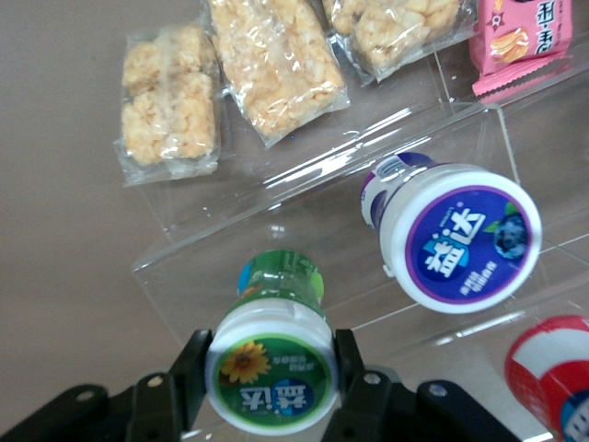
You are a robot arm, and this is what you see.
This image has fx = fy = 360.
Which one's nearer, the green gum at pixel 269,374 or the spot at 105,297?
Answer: That's the green gum at pixel 269,374.
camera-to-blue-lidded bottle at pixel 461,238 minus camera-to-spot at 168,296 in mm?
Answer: That's about -118mm.
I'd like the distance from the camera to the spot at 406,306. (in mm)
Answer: About 320mm.
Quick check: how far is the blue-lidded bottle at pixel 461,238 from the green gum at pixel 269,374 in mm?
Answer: 86mm
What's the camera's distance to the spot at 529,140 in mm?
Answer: 280mm, roughly.
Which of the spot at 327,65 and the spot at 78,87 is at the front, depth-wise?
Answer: the spot at 327,65
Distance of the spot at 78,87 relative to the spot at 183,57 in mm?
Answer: About 105mm.
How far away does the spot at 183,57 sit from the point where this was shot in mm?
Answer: Around 237mm.
